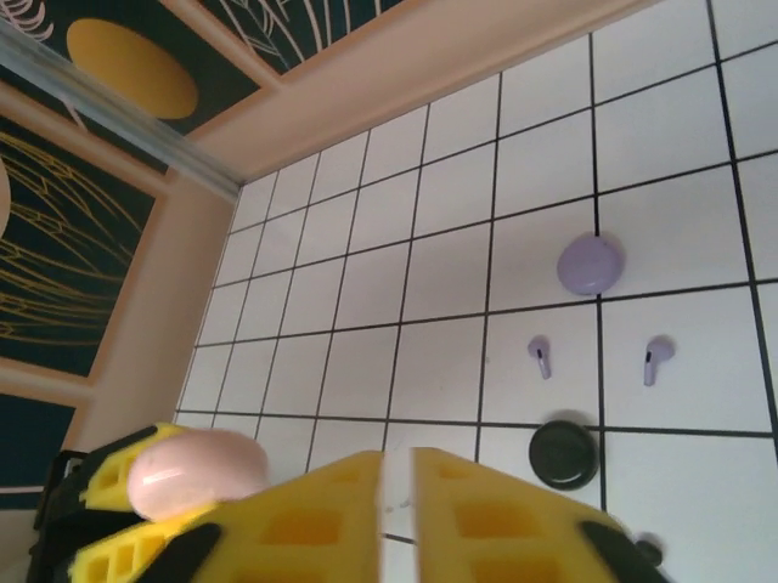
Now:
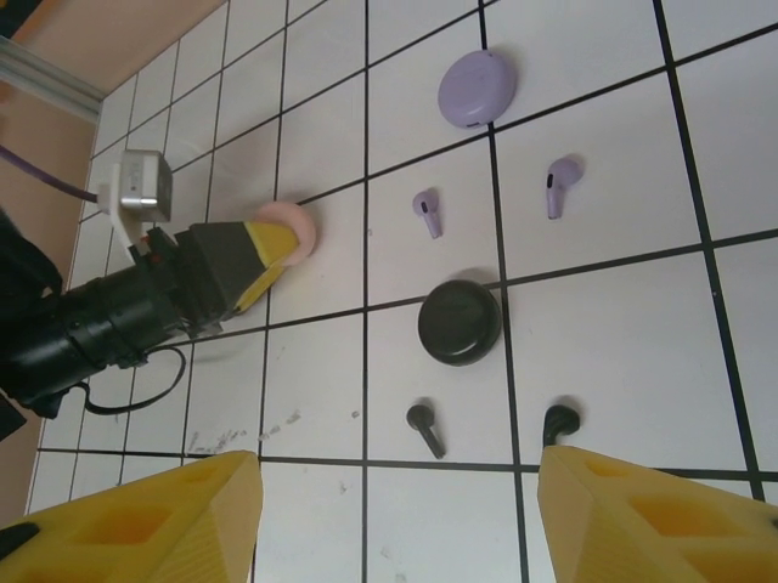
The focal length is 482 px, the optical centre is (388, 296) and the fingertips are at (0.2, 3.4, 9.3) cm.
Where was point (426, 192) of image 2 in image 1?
[540, 340]
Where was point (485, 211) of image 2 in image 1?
[590, 366]
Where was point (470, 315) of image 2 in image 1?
[574, 454]
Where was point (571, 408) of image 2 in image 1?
[655, 545]
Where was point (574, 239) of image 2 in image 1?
[664, 407]
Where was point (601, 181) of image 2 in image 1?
[688, 363]
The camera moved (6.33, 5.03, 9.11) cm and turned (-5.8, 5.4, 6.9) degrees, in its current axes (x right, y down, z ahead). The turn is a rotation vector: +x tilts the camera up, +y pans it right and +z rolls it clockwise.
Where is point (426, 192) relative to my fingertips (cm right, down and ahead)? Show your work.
In image 1: (540, 340)
Lens distortion: small
Without the rotation = (540, 340) rotated by (5.8, -5.4, -6.9) degrees = (492, 275)
Parallax in y = 275 - 192 = 83 px
Pixels from centre = 275 - 296 = -21 px
Depth = (focal length * move down - pixels from centre * move ahead) / parallax = (482 * 5.03 - (-21) * 9.11) / 83 = (2424.46 - (-191.31)) / 83 = 2615.77 / 83 = 31.5 cm
Right of the camera = (x - centre x) * depth / focal length = (426 - 388) * 31.5 / 482 = 2.5 cm
Down from the camera = (y - centre y) * depth / focal length = (192 - 296) * 31.5 / 482 = -6.8 cm
From the fingertips = (right, down, depth) - fingertips = (2.5, -6.8, 31.5) - (0.2, 3.4, 9.3) = (2.3, -10.2, 22.2) cm
If I closed now, would that point be between the fingertips? no
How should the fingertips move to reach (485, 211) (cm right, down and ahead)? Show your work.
In image 1: (590, 366)
Lens distortion: small
Without the rotation = (590, 366) rotated by (5.8, -5.4, -6.9) degrees = (541, 294)
Parallax in y = 294 - 211 = 83 px
Pixels from centre = 294 - 296 = -2 px
Depth = (focal length * move down - pixels from centre * move ahead) / parallax = (482 * 5.03 - (-2) * 9.11) / 83 = (2424.46 - (-18.22)) / 83 = 2442.68 / 83 = 29.4 cm
Right of the camera = (x - centre x) * depth / focal length = (485 - 388) * 29.4 / 482 = 5.9 cm
Down from the camera = (y - centre y) * depth / focal length = (211 - 296) * 29.4 / 482 = -5.2 cm
From the fingertips = (right, down, depth) - fingertips = (5.9, -5.2, 29.4) - (0.2, 3.4, 9.3) = (5.7, -8.6, 20.1) cm
If I closed now, would that point be between the fingertips? no
